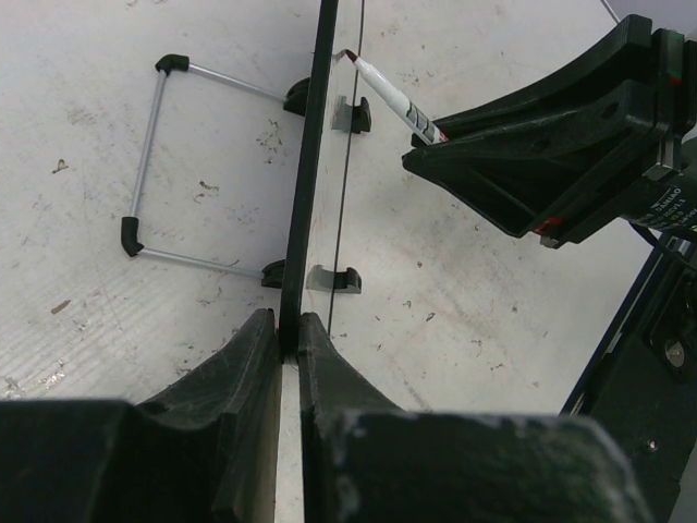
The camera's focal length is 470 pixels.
pixel (194, 61) depth: 13.8 inches
farther target (pixel (638, 90), pixel (533, 64)): pixel (533, 64)
depth at pixel (98, 41): 12.6 inches
farther object (pixel (375, 195) | pixel (160, 320)): pixel (375, 195)
distance between pixel (533, 64) and pixel (160, 320): 18.8 inches
measured distance pixel (194, 61) to pixel (98, 41): 2.7 inches
